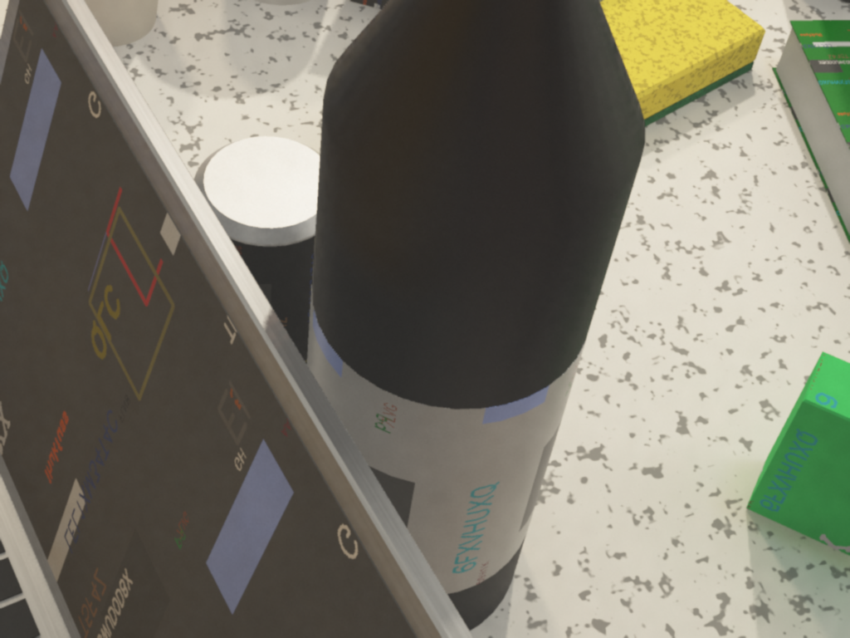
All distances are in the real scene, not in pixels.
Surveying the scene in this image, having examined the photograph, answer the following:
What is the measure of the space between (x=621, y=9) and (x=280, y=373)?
17.29 inches

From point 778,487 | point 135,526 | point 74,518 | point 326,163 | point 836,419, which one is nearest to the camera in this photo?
point 326,163

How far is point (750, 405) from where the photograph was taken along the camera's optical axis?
2.030 ft

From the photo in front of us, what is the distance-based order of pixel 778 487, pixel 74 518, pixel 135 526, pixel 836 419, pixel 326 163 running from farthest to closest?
pixel 778 487 > pixel 836 419 > pixel 74 518 > pixel 135 526 > pixel 326 163

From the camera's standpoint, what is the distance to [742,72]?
76.0 centimetres

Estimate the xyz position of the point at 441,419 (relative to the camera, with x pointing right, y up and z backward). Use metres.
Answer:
(0.005, -0.030, -0.414)

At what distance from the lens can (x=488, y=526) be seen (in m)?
0.470

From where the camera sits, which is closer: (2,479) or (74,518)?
(74,518)

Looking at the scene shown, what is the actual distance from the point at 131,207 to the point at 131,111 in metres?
0.029

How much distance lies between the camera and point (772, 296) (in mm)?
662

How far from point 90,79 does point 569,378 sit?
17.8 centimetres

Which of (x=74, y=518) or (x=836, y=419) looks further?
(x=836, y=419)

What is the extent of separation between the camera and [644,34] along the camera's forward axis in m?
0.731

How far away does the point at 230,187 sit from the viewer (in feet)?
1.594

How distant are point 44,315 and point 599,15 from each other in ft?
0.787

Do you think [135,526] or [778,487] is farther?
[778,487]

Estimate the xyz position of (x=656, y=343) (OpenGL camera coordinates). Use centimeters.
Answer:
(10.6, -1.1, -63.6)

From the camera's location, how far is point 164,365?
42.0cm

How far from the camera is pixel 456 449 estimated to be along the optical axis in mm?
426

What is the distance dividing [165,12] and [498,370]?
424 millimetres

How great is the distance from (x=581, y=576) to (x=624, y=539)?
0.026m

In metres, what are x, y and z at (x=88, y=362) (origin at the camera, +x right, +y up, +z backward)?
(-0.112, -0.015, -0.465)

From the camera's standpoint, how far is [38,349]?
1.634 ft
